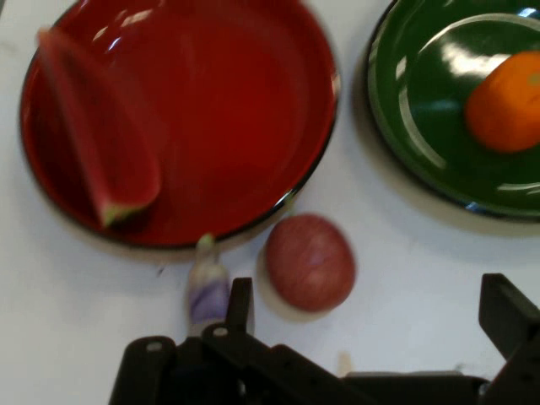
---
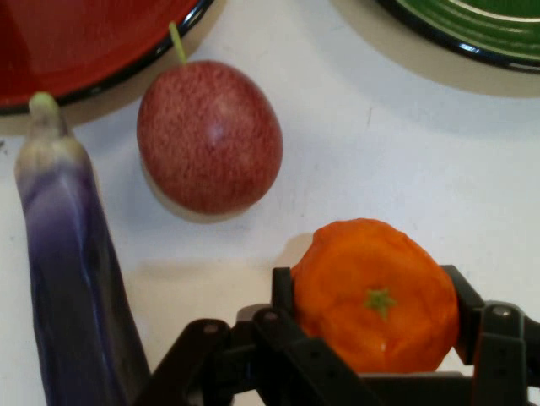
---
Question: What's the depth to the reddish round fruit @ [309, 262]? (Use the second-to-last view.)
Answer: The depth is 0.32 m.

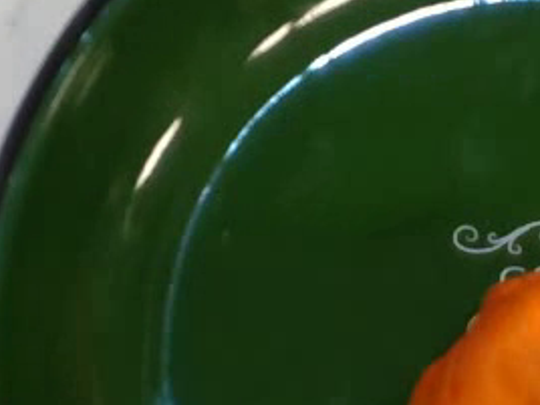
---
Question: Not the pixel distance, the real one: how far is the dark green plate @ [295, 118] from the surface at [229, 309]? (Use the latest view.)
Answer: 0.04 m or so.

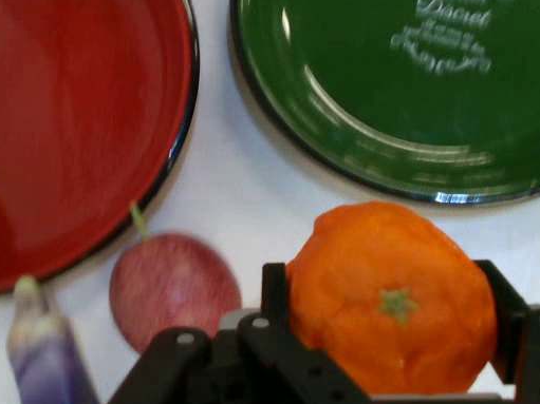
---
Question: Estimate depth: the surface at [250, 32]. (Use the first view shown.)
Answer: That's 0.44 m.

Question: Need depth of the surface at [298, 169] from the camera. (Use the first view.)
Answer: Close to 0.37 m.

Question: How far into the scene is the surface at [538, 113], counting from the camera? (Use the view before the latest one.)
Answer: Approximately 0.26 m.

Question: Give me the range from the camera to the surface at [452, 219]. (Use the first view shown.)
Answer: About 0.38 m.

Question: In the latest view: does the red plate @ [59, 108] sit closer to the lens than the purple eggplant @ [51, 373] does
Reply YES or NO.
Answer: NO

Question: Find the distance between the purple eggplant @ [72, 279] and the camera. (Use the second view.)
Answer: About 0.22 m from the camera.

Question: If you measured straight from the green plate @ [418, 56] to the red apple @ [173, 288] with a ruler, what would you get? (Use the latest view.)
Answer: 0.18 m or so.

